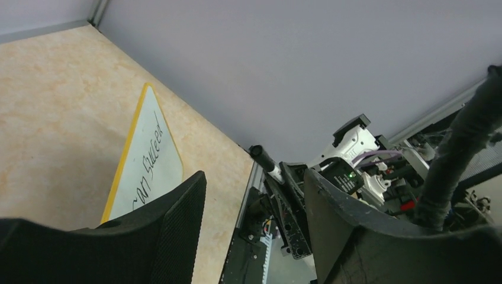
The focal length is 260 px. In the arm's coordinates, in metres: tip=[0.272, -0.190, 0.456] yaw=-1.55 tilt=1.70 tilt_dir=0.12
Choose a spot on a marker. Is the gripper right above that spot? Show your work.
Marker: at (264, 160)
Going straight down, the gripper lands: below the image
Gap right in the image ≈ 0.026 m
Gap up in the image ≈ 0.045 m
Image right, in the arm's axes = (cos(yaw), sin(yaw)) = (cos(-1.55), sin(-1.55)) = (0.021, -1.000)
Image up, in the arm's axes = (-sin(yaw), cos(yaw)) = (1.000, 0.021)
Move = gap right · image right + gap up · image up = 0.026 · (0.021, -1.000) + 0.045 · (1.000, 0.021) = (0.046, -0.025) m
Target = tip + move = (0.272, -0.190) + (0.046, -0.025) = (0.318, -0.215) m
Distance to move = √(0.046² + (-0.025)²) = 0.052 m
Lined up (within 0.02 m)? 0.052 ≥ 0.02, so no
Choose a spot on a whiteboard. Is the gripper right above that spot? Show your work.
Whiteboard: at (155, 158)
Going straight down, the gripper lands: below the image
Gap right in the image ≈ -0.017 m
Gap up in the image ≈ 0.234 m
Image right, in the arm's axes = (cos(yaw), sin(yaw)) = (cos(-1.55), sin(-1.55)) = (0.021, -1.000)
Image up, in the arm's axes = (-sin(yaw), cos(yaw)) = (1.000, 0.021)
Move = gap right · image right + gap up · image up = -0.017 · (0.021, -1.000) + 0.234 · (1.000, 0.021) = (0.234, 0.022) m
Target = tip + move = (0.272, -0.190) + (0.234, 0.022) = (0.506, -0.168) m
Distance to move = √(0.234² + 0.022²) = 0.235 m
Lined up (within 0.02 m)? 0.235 ≥ 0.02, so no
